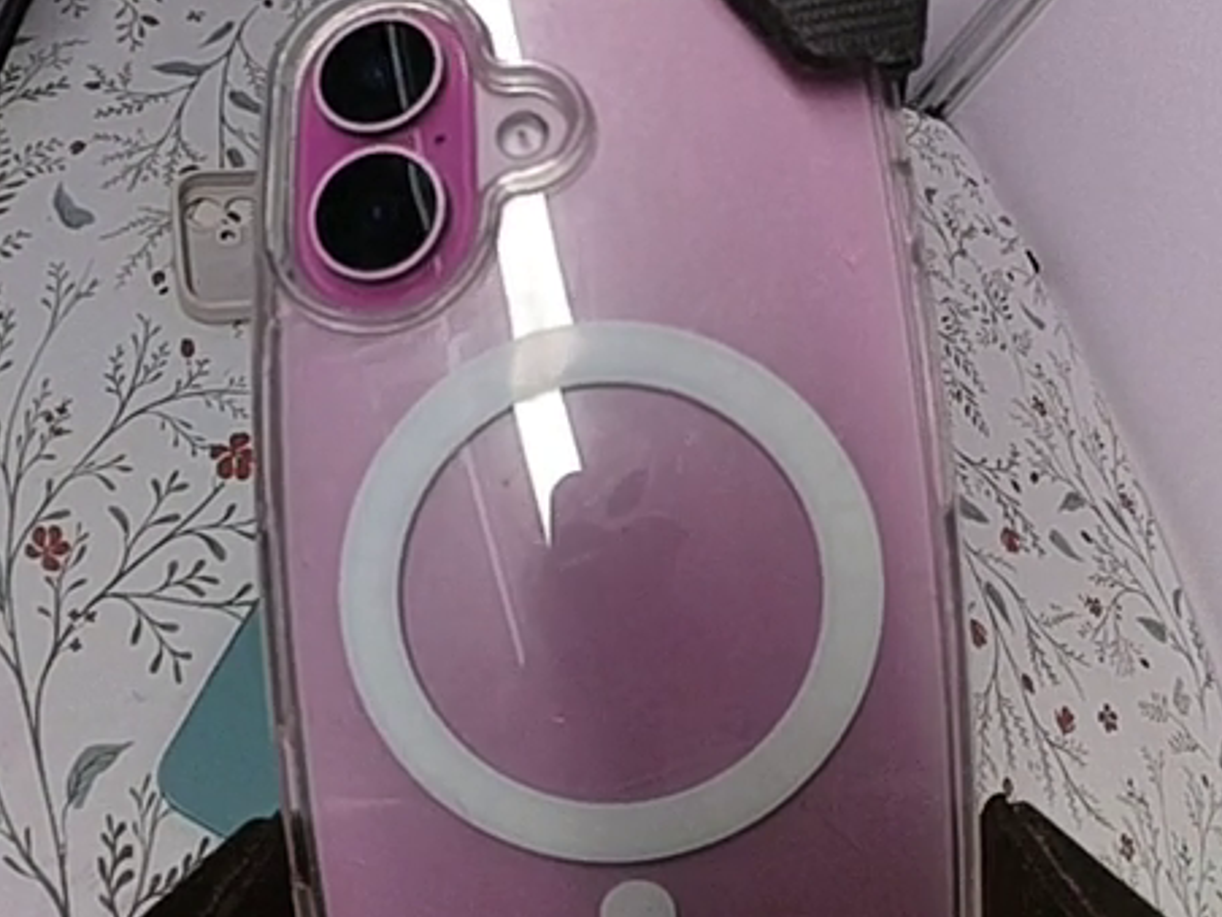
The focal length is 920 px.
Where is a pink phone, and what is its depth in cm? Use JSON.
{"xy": [615, 661], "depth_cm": 8.4}
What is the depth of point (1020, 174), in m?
0.720
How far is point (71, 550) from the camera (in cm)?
26.8
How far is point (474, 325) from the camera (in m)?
0.091
